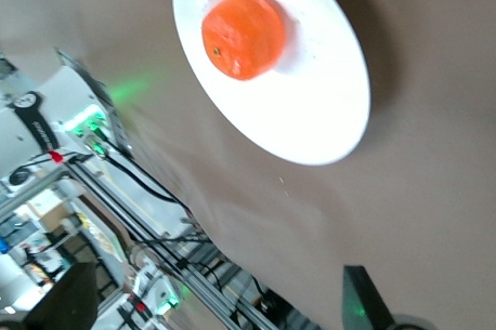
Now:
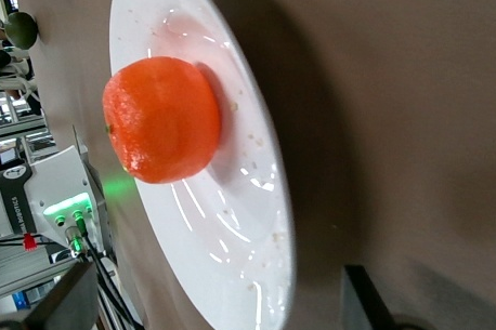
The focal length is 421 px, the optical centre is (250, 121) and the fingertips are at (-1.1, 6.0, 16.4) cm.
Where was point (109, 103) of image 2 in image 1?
[216, 33]
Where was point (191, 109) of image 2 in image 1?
[272, 29]
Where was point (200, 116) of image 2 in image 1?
[277, 32]
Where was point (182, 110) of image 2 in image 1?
[268, 31]
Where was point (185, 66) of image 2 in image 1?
[257, 0]
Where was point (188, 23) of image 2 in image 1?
out of view
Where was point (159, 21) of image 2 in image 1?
out of view
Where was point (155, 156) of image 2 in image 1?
[255, 63]
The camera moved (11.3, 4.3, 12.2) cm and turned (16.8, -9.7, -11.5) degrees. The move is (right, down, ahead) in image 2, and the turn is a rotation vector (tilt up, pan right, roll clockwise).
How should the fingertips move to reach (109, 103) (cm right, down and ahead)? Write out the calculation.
Same point in image 1: (216, 33)
Lens distortion: small
With the camera's turn undone = (216, 33) rotated by (-16.8, 9.7, 11.5) degrees = (293, 159)
Shift in x = 293 - 109 = 184 px
Pixels from centre = 293 - 250 = 43 px
Depth = (focal length * move right - pixels from centre * move ahead) / shift = (421 * 11.3 - 43 * 12.2) / 184 = (4757.3 - 524.6) / 184 = 4232.7 / 184 = 23.0 cm
Right of the camera = (x - centre x) * depth / focal length = (109 - 250) * 23.0 / 421 = -7.7 cm
Down from the camera = (y - centre y) * depth / focal length = (103 - 121) * 23.0 / 421 = -1.0 cm
Offset = (right, down, depth) - fingertips = (-7.7, -1.0, 23.0) - (-1.1, 6.0, 16.4) = (-6.6, -7.0, 6.6) cm
Would the fingertips close on that exact spot? no
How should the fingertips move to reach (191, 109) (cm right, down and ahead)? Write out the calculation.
Same point in image 1: (272, 29)
Lens distortion: small
With the camera's turn undone = (272, 29) rotated by (-16.8, 9.7, 11.5) degrees = (350, 166)
Shift in x = 350 - 191 = 159 px
Pixels from centre = 350 - 250 = 100 px
Depth = (focal length * move right - pixels from centre * move ahead) / shift = (421 * 11.3 - 100 * 12.2) / 159 = (4757.3 - 1220) / 159 = 3537.3 / 159 = 22.2 cm
Right of the camera = (x - centre x) * depth / focal length = (191 - 250) * 22.2 / 421 = -3.1 cm
Down from the camera = (y - centre y) * depth / focal length = (109 - 121) * 22.2 / 421 = -0.6 cm
Offset = (right, down, depth) - fingertips = (-3.1, -0.6, 22.2) - (-1.1, 6.0, 16.4) = (-2.0, -6.6, 5.8) cm
Would the fingertips close on that exact spot? no
